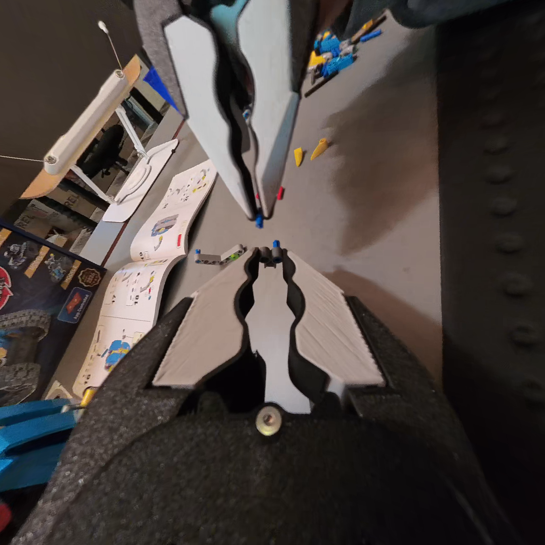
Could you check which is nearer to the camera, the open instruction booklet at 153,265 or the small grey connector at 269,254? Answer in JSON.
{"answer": "small grey connector"}
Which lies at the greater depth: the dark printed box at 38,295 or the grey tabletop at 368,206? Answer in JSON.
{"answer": "dark printed box"}
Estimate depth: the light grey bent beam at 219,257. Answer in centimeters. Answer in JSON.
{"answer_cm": 24}
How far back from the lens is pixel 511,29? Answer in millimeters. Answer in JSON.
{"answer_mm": 159}
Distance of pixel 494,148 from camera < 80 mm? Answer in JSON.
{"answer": false}
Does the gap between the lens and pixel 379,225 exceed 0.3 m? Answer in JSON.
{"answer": false}
